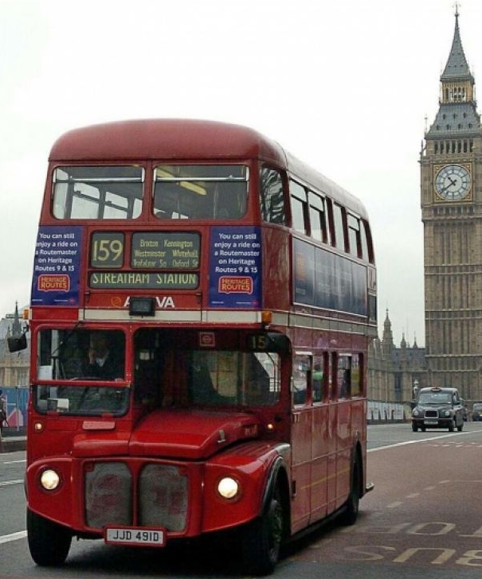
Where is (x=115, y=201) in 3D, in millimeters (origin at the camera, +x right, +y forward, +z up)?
(-1070, 11566, 753)

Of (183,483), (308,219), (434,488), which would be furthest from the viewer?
(434,488)

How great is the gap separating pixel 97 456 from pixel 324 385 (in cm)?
399

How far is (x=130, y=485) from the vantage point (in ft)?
35.1

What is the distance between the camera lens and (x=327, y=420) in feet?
46.9

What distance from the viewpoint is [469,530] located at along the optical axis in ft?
50.4

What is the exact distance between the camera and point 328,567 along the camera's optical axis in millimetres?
11817

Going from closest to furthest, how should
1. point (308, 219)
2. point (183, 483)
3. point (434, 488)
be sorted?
point (183, 483), point (308, 219), point (434, 488)

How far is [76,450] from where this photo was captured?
10.8 meters

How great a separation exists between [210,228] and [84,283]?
117cm

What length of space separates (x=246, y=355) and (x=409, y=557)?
2.61 m

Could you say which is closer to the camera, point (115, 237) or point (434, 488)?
point (115, 237)

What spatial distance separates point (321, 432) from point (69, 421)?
348cm

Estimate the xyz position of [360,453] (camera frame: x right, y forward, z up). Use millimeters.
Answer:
(1481, 16749, -2039)

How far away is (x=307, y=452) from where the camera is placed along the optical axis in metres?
13.0

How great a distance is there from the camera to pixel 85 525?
10.8 meters

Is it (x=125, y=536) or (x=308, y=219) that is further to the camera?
(x=308, y=219)

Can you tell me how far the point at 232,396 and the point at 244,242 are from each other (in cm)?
141

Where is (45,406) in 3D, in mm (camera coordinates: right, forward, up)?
(-1638, 11308, -975)

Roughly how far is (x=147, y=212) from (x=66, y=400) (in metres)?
1.72

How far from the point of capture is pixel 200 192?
455 inches

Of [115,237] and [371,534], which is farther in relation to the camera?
[371,534]

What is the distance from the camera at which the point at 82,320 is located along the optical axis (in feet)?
37.1
